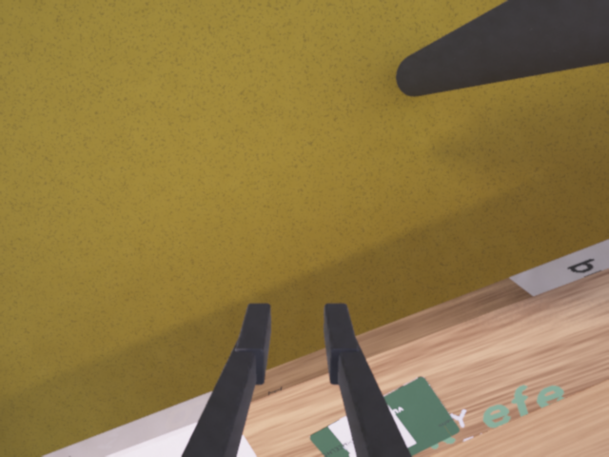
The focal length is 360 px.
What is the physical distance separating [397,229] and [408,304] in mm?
217

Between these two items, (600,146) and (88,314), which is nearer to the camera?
(600,146)

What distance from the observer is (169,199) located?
874 millimetres

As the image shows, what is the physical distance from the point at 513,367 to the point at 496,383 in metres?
0.014

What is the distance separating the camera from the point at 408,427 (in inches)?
9.21

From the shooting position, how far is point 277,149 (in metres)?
0.842

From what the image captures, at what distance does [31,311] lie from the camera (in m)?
0.958

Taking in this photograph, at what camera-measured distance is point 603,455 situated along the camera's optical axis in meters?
0.245

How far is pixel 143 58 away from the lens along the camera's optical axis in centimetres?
78.0

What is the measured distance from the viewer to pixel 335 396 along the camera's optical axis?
227 mm

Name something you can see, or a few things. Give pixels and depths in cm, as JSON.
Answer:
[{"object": "card", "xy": [410, 416], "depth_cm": 23.1}]

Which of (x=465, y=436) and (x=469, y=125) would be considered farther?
(x=469, y=125)

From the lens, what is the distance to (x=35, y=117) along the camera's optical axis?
81.3cm

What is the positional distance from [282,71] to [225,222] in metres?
0.378

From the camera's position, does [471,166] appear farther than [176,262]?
No

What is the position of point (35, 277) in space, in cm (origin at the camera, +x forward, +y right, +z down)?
(92.8, -69.9, 12.7)

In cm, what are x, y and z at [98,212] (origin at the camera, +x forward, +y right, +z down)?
(88.1, -50.8, -3.9)

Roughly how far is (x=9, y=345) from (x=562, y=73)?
1.561 metres
